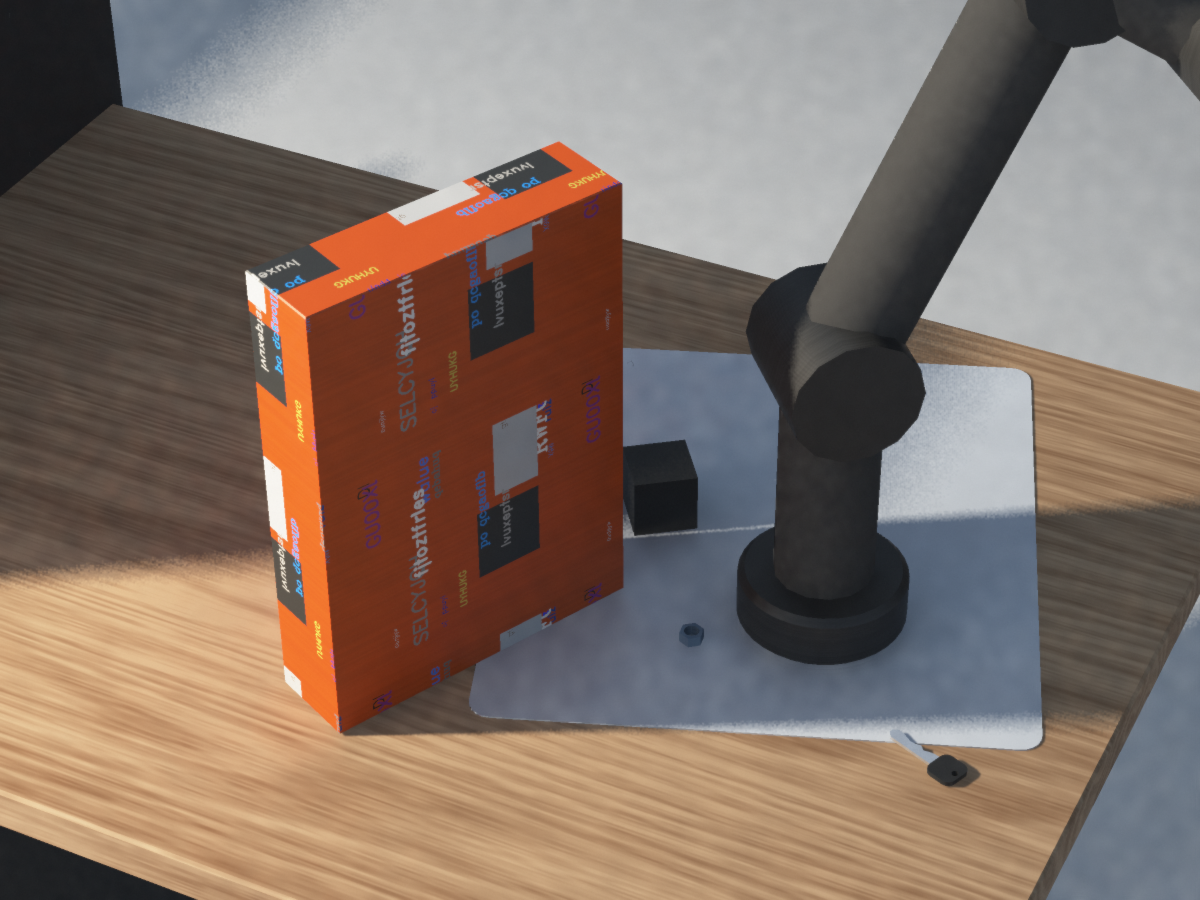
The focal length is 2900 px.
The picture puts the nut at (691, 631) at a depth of 6 feet.
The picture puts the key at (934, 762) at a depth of 5 feet.
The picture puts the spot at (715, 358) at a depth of 6 feet.
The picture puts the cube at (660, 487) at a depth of 6 feet.
